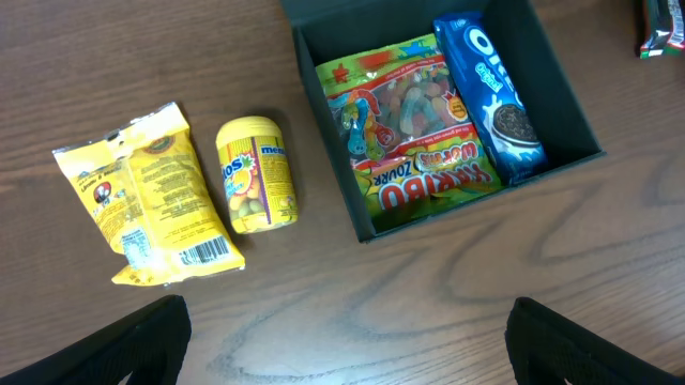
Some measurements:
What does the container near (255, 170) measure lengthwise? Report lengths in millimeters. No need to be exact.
93 millimetres
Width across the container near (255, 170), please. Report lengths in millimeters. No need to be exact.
54 millimetres
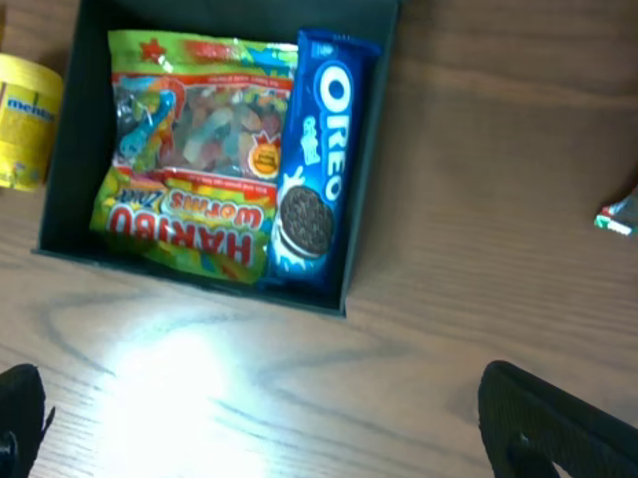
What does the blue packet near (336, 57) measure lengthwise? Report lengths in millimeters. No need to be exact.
163 millimetres
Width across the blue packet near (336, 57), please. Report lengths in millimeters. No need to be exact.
47 millimetres
